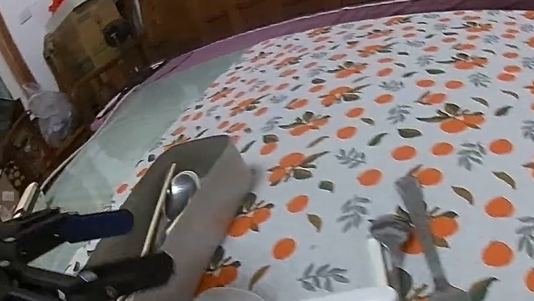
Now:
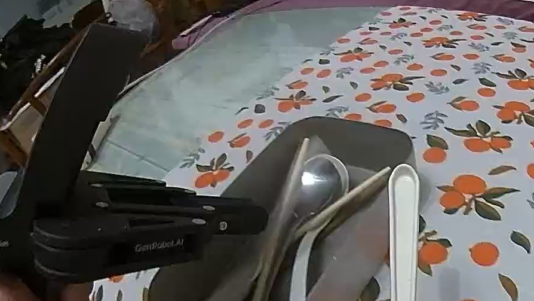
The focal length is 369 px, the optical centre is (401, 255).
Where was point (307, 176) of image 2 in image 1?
[174, 189]
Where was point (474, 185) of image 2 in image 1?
[294, 159]
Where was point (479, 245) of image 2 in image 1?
[294, 199]
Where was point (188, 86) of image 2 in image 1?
[105, 157]
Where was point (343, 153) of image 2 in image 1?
[197, 167]
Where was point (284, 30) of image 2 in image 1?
[178, 90]
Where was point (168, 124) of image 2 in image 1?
[89, 191]
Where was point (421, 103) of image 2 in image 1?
[264, 114]
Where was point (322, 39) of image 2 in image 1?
[199, 88]
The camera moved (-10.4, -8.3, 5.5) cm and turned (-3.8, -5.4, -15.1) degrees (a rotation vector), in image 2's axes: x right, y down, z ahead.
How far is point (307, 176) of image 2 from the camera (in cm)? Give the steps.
In image 1: (174, 189)
Lens distortion: too large to triangulate
Depth by eye ≈ 29.4 cm
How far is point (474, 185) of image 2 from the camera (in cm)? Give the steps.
In image 1: (294, 159)
Lens distortion: too large to triangulate
Depth by eye ≈ 30.2 cm
